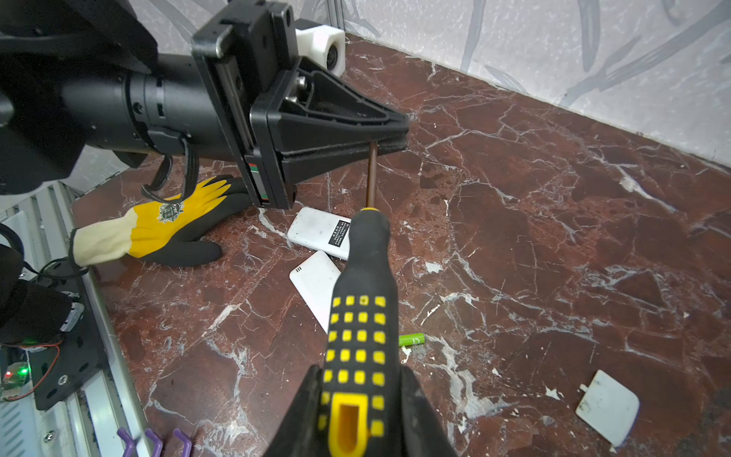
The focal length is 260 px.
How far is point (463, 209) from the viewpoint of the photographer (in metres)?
0.362

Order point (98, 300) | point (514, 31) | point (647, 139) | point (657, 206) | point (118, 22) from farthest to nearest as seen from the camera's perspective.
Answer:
1. point (514, 31)
2. point (647, 139)
3. point (98, 300)
4. point (657, 206)
5. point (118, 22)

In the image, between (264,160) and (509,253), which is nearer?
(264,160)

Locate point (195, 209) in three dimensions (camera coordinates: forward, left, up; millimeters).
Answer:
(381, 237, 29)

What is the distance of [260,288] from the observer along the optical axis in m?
0.338

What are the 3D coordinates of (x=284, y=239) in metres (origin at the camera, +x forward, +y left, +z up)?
(0.373, 0.102, -0.013)

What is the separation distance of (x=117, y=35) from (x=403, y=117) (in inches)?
5.96

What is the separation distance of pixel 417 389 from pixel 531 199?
37.5 centimetres

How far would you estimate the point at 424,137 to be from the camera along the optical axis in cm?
44.4

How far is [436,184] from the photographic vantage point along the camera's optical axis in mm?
390

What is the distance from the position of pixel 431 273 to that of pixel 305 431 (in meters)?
0.281

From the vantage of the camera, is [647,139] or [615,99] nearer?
[647,139]

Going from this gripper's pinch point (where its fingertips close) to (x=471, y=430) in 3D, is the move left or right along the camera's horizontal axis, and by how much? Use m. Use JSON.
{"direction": "right", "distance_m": 0.108}

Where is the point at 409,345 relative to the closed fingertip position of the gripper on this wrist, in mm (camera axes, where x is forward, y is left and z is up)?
(187, -60, -67)

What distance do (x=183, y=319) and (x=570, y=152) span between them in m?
0.589

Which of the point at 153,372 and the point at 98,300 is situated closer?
the point at 153,372

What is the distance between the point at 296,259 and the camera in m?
0.353

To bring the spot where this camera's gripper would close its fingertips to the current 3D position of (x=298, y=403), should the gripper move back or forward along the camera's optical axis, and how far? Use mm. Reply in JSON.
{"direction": "back", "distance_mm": 28}

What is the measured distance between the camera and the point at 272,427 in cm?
25.9

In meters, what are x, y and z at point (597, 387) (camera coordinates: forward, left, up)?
(0.241, -0.226, -0.137)

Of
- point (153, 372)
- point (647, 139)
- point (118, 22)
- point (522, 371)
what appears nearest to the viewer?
point (118, 22)

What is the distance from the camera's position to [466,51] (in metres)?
0.535

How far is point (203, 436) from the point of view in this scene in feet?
0.858

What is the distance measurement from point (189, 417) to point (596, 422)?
1.291 feet

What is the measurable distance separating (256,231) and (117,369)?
22.0 cm

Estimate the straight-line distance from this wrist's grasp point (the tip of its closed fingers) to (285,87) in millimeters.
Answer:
136

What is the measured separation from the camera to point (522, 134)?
1.377ft
